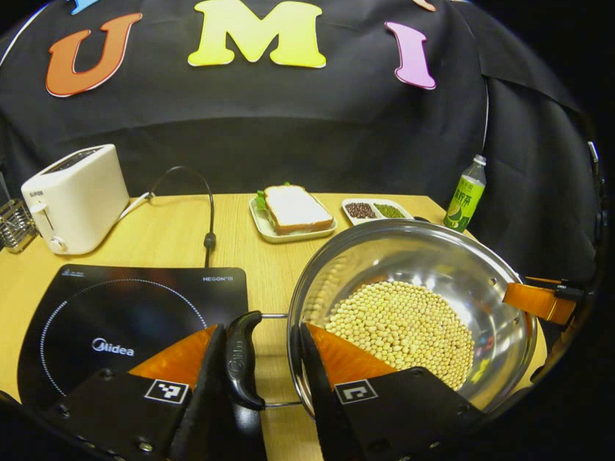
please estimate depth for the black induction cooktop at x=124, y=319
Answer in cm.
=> 14.9
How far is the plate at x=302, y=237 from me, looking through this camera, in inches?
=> 14.3
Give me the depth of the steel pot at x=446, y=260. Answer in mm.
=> 250
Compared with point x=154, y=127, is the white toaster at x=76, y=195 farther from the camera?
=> Nope.
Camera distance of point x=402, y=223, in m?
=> 0.245
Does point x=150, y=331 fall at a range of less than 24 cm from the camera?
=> Yep.
